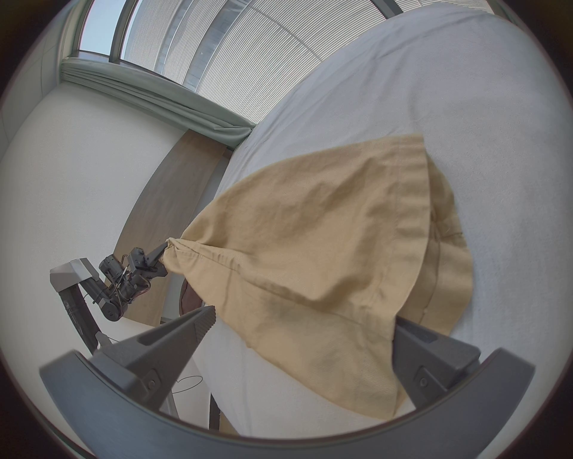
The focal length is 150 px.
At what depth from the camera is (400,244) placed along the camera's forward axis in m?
0.071

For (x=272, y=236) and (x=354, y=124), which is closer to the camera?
(x=272, y=236)

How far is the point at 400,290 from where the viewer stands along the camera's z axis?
0.062m

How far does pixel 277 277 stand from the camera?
0.118 meters

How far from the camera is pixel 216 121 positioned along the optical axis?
1001mm

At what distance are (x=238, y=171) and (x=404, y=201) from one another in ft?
2.413

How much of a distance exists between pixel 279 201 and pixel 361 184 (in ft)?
0.276

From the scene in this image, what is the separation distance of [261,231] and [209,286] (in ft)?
0.387

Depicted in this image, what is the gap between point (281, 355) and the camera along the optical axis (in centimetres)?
9.4

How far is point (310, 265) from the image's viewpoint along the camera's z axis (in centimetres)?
11.1

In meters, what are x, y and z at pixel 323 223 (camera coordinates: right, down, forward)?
(0.029, -0.005, 0.120)

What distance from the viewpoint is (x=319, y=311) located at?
0.090 meters

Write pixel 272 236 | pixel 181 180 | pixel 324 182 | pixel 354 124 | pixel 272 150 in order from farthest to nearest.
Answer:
1. pixel 181 180
2. pixel 272 150
3. pixel 354 124
4. pixel 272 236
5. pixel 324 182

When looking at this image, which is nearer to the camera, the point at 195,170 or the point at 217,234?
the point at 217,234

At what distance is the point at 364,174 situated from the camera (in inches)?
3.93

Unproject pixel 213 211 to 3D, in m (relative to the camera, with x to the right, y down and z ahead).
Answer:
(-0.121, -0.031, 0.245)

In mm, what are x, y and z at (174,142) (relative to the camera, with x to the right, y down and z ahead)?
(-927, -729, 1008)

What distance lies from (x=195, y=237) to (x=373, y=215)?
301 millimetres

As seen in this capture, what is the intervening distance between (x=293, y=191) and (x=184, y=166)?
4.029ft

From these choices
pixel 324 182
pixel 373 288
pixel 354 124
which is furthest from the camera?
pixel 354 124

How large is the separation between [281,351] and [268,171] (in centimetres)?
18.3

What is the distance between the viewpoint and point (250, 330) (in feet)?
0.403

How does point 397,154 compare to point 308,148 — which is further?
point 308,148
